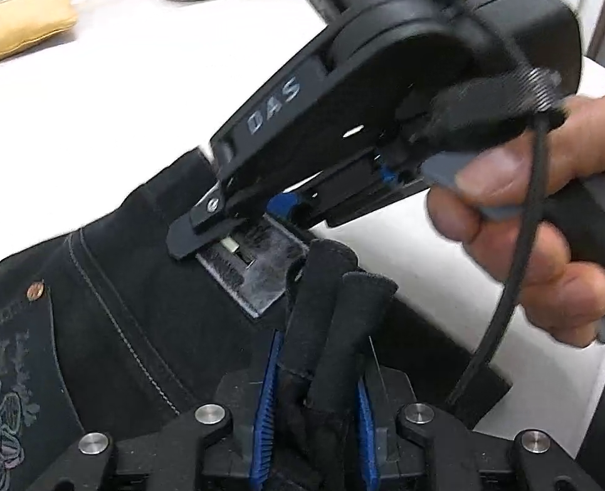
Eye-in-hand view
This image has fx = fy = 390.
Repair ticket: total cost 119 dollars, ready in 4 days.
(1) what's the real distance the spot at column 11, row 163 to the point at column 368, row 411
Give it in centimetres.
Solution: 38.7 centimeters
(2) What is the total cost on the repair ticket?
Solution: The total cost is 119 dollars.
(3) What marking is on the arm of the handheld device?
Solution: The letters DAS
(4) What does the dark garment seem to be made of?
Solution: Denim or a similar fabric
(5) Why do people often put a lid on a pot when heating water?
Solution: A lid keeps the heat in, so the water boils sooner.
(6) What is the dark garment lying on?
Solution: A white surface
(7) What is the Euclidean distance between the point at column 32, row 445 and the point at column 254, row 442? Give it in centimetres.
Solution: 13.5 centimeters
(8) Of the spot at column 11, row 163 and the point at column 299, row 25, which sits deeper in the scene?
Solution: The point at column 299, row 25
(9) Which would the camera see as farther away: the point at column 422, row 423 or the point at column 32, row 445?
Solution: The point at column 32, row 445
